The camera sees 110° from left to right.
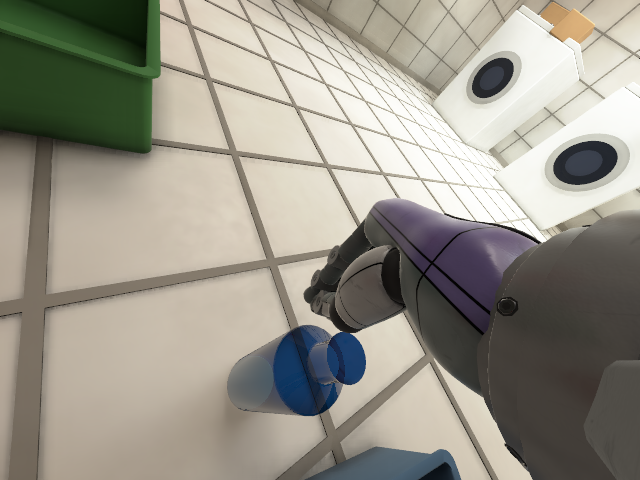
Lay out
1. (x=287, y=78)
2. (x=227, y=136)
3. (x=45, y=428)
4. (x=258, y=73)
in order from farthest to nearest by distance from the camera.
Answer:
(x=287, y=78) > (x=258, y=73) > (x=227, y=136) > (x=45, y=428)

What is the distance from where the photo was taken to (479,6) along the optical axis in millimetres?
2379

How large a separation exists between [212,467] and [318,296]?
279 millimetres

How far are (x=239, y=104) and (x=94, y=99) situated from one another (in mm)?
404

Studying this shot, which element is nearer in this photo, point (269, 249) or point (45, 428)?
point (45, 428)

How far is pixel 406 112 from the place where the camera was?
5.584 feet

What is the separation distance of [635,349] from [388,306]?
0.212 feet

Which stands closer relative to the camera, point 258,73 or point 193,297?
point 193,297

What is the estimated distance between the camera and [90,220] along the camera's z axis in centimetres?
33.1

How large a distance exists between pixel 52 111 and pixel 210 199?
236 millimetres

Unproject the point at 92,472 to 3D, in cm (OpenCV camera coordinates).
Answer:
(-22.5, 23.0, 22.3)

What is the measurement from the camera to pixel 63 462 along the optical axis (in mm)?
218

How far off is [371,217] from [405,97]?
2.344 metres

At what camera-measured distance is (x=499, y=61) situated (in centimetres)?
198.1

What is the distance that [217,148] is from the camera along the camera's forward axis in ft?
1.733

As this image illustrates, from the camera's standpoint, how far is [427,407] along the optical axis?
454mm

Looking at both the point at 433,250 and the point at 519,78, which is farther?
the point at 519,78

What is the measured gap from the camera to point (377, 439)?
14.72 inches

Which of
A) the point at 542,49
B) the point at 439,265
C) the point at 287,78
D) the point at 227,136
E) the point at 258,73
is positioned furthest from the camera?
the point at 542,49

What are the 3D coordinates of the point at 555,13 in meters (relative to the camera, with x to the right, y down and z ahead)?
(1.994, -1.917, 1.910)

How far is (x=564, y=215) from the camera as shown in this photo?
69.90 inches

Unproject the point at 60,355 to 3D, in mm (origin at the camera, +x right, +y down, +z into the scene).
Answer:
(-289, 129, 251)

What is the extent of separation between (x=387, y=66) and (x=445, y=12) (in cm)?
76.7
